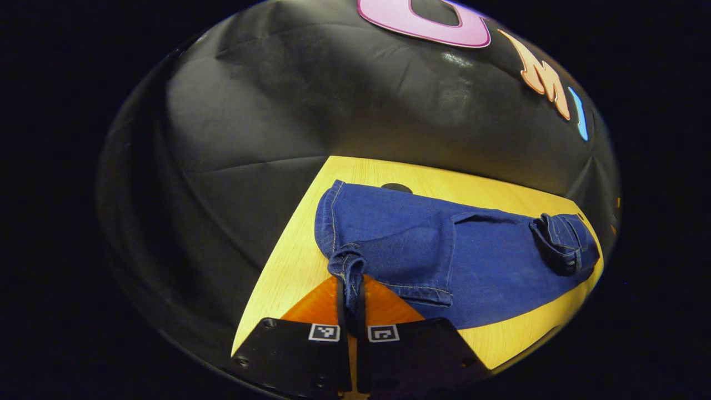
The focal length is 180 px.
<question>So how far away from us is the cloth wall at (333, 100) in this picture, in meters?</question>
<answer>approximately 0.284 m</answer>
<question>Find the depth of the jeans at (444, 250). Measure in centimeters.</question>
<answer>approximately 17.3 cm</answer>
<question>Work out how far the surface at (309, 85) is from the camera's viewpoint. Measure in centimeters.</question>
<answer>approximately 25.9 cm</answer>
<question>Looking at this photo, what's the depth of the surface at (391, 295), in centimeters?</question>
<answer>approximately 10.0 cm</answer>
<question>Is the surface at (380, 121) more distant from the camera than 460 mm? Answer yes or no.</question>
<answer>no</answer>
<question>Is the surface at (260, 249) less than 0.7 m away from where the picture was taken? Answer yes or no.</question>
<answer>yes</answer>
